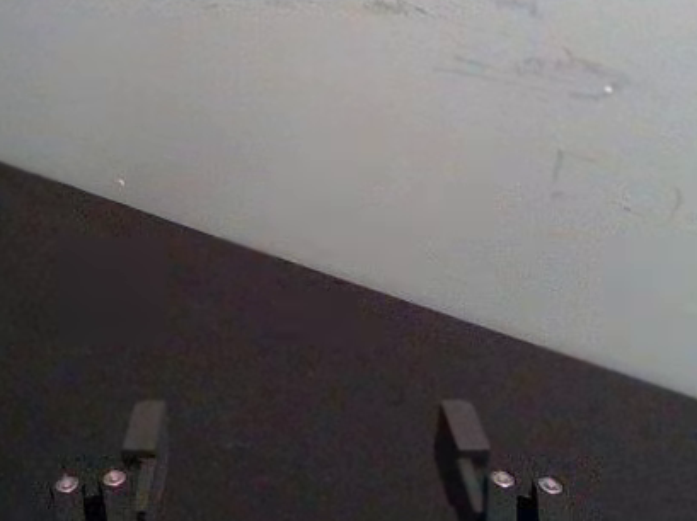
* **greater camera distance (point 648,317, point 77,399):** Point 648,317.
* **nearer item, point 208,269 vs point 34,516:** Point 34,516.
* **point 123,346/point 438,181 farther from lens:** Point 438,181.
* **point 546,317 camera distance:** 16.3 in.
